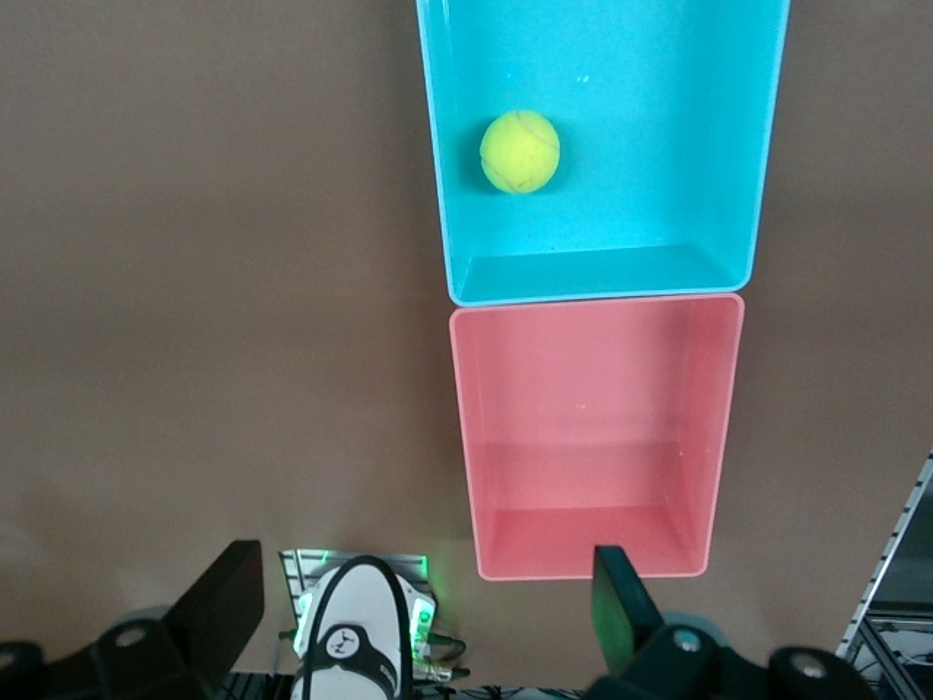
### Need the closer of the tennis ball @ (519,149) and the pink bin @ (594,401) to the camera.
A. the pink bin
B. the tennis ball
B

